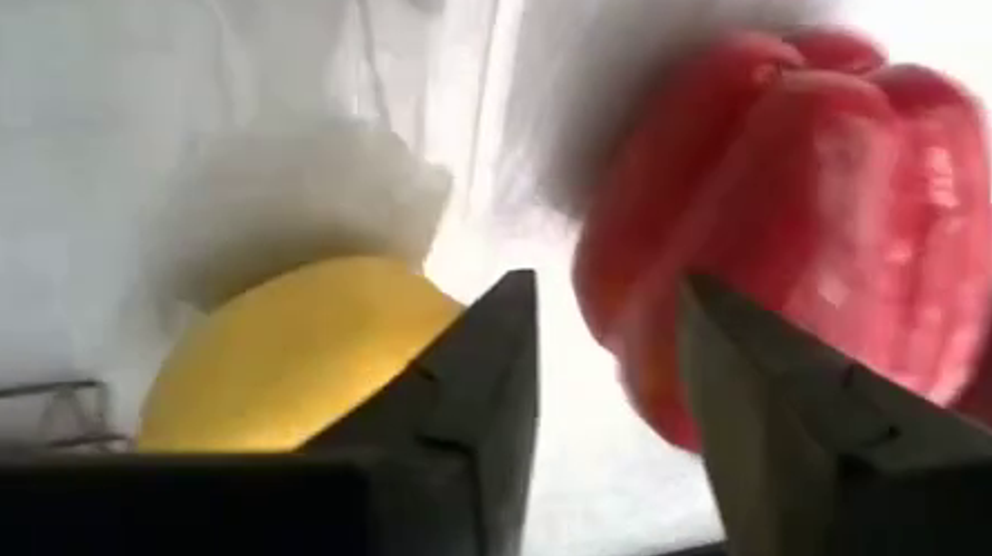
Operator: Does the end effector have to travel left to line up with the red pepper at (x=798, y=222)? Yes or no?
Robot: No
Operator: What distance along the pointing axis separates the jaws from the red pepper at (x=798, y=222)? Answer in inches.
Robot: 0.7 inches
